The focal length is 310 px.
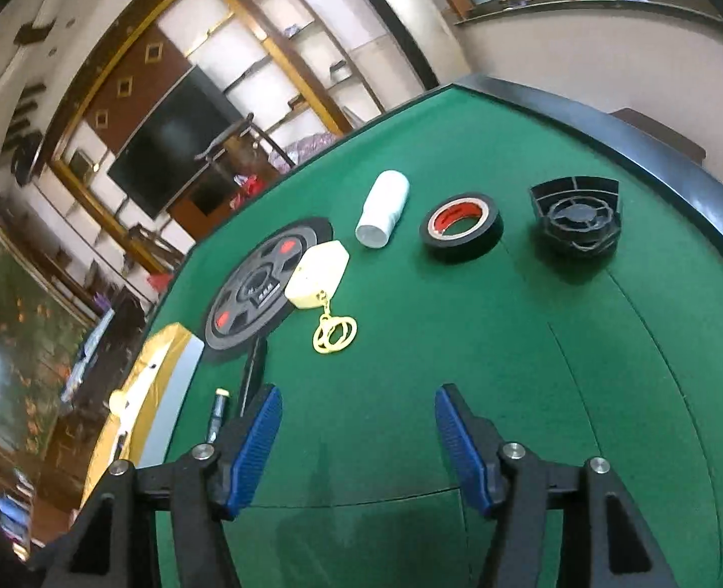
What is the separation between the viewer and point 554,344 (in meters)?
0.131

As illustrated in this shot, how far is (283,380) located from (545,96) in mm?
447

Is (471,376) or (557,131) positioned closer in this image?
(471,376)

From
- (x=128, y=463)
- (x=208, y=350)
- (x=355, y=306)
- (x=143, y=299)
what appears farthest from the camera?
(x=143, y=299)

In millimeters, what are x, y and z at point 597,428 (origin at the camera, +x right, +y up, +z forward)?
(100, -55, 93)

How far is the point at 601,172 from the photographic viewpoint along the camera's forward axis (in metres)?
0.175

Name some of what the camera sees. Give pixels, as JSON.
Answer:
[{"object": "tape roll", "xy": [461, 227]}]

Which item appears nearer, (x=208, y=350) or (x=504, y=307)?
(x=504, y=307)

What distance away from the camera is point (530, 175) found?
0.725 ft

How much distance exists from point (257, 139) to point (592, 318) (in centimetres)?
227.1

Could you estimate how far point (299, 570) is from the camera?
114 millimetres

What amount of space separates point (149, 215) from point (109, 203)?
571 millimetres

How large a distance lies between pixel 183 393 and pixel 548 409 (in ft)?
1.114

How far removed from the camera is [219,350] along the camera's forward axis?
0.316m

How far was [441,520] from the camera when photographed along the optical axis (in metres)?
0.106

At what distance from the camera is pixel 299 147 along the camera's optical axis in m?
1.864

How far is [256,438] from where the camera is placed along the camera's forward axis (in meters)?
0.086

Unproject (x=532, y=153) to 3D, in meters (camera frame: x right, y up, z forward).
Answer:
(0.161, 0.133, 0.238)
